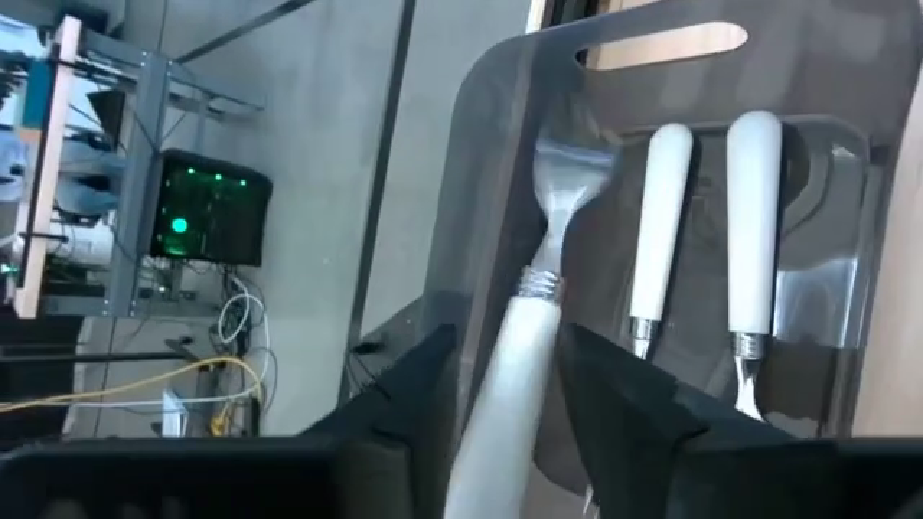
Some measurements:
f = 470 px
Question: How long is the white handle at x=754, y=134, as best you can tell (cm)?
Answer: 8.2cm.

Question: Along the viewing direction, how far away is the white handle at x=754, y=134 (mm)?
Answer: 172mm.

